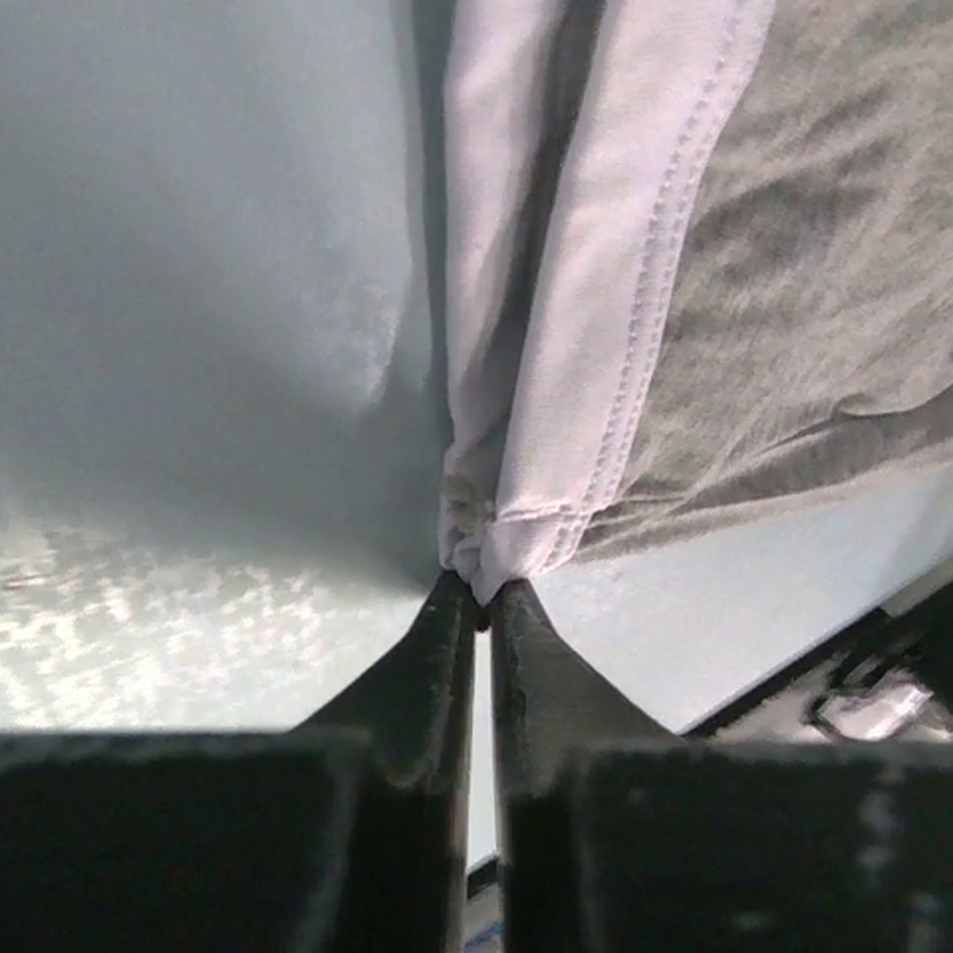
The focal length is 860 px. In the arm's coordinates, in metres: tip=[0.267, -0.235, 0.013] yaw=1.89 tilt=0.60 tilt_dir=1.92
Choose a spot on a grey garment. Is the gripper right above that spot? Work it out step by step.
Grey garment: pixel (888, 326)
Going straight down, the gripper lands at: (465, 562)
Offset right in the picture: about 0.083 m
Offset up in the picture: about 0.024 m
Picture right, in the arm's axes = (cos(yaw), sin(yaw)) = (cos(1.89), sin(1.89)) = (-0.314, 0.949)
Picture up, in the arm's axes = (-sin(yaw), cos(yaw)) = (-0.949, -0.314)
Move = offset right * picture right + offset up * picture up = 0.083 * (-0.314, 0.949) + 0.024 * (-0.949, -0.314) = (-0.049, 0.071) m
Target = tip + move = (0.267, -0.235) + (-0.049, 0.071) = (0.218, -0.164) m
Distance to move = sqrt((-0.049)^2 + 0.071^2) = 0.086 m
Lined up (within 0.02 m)? 0.086 >= 0.02, so no
